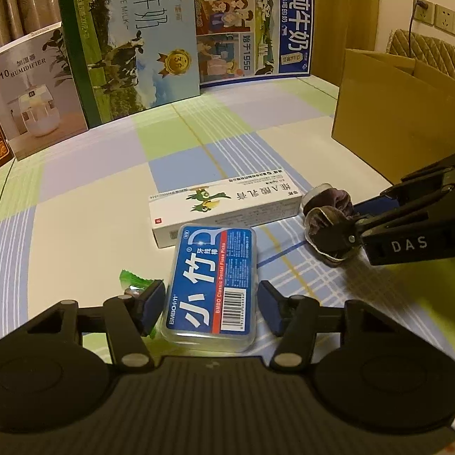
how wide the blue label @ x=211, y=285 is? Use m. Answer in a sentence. To fit around the blue label @ x=211, y=285, the fingers should spread 0.047 m.
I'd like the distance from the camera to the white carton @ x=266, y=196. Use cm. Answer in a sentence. In this image, the depth of the white carton @ x=266, y=196 is roughly 21.0 cm.
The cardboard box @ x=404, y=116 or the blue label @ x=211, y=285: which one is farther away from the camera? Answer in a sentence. Of the two, the cardboard box @ x=404, y=116 and the blue label @ x=211, y=285, the farther is the cardboard box.
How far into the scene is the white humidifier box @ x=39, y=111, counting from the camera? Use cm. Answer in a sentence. Along the camera's viewing axis, the white humidifier box @ x=39, y=111 is 30.2 cm out.
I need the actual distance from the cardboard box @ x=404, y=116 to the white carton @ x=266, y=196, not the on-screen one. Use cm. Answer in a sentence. The actual distance between the cardboard box @ x=404, y=116 and the white carton @ x=266, y=196 is close to 17.8 cm.
